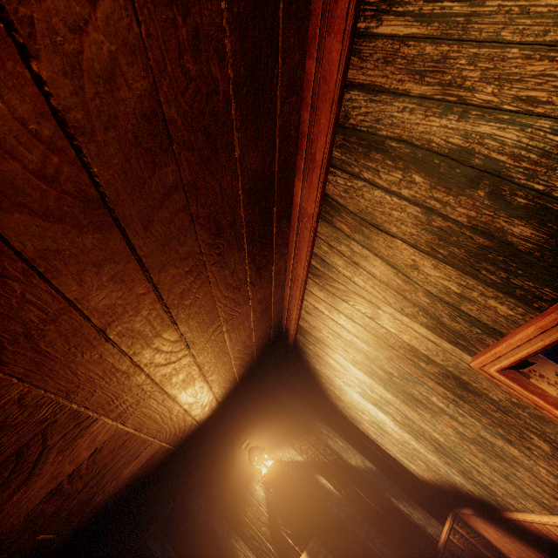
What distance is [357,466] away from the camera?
161 inches

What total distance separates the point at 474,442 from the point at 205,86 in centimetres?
345

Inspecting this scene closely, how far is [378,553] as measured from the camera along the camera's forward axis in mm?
3555

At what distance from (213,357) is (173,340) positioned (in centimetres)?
74

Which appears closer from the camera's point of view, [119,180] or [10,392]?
[119,180]

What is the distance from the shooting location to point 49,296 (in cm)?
104

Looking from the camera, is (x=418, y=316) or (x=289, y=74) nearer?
(x=289, y=74)

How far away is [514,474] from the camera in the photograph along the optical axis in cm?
250

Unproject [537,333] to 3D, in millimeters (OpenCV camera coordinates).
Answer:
(1373, 289, 1481)

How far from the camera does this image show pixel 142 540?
11.4 ft

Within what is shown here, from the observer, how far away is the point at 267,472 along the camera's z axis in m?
3.79

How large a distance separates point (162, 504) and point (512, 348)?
173 inches

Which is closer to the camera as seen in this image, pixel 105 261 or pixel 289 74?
pixel 105 261

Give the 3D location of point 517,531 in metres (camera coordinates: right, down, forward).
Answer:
(2.57, 2.72, 3.00)

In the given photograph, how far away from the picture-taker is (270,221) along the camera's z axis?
201 centimetres

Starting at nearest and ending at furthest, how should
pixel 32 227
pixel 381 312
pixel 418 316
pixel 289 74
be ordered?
pixel 32 227, pixel 289 74, pixel 418 316, pixel 381 312

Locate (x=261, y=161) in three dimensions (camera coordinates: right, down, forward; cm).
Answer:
(-10, -66, 156)

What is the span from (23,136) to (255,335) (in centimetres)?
258

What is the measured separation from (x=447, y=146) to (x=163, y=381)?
227 cm

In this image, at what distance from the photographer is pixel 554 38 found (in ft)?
3.04

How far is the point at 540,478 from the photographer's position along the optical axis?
230cm

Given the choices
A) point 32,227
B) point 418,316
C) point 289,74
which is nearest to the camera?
point 32,227

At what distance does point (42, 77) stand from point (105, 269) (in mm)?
667
